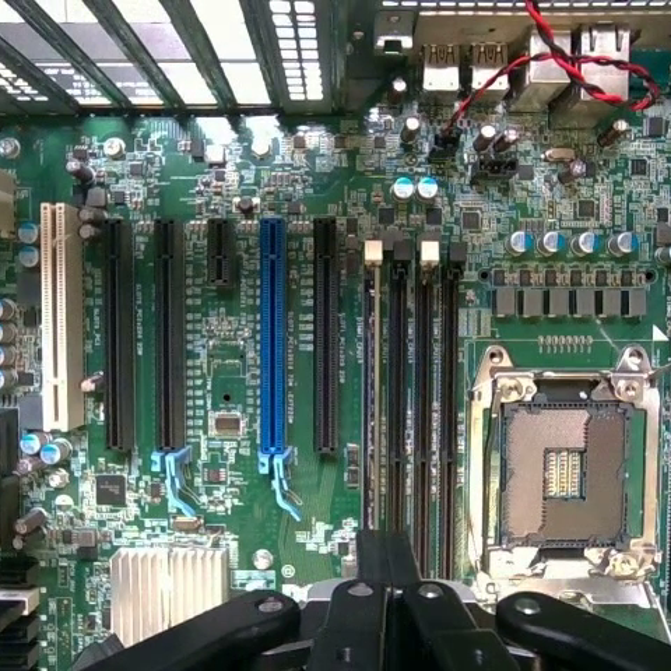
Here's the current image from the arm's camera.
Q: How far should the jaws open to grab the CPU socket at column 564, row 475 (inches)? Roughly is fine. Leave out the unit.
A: 3
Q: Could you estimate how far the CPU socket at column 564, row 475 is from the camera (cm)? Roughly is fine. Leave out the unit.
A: 22
